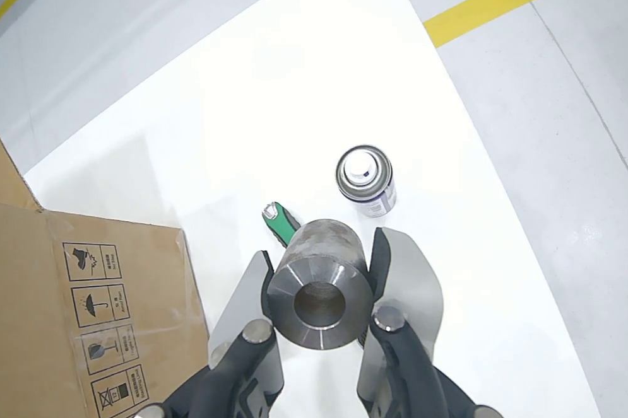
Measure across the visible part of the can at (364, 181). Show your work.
Real span ≈ 4.4 cm
Opposite edges: (337, 185), (393, 177)
Span in pixels = √((393 - 337)² + (185 - 177)²) = 57 px
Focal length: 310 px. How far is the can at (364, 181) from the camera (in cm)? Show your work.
Distance from the camera = focal length × real span / span in pixels = 310 × 4.4 / 57 = 23.9 cm
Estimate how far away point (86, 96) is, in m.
1.282
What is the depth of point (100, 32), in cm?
128.4
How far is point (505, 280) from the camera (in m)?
0.290
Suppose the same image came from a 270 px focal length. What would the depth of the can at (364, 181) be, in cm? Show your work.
Distance from the camera = focal length × real span / span in pixels = 270 × 4.4 / 57 = 20.8 cm
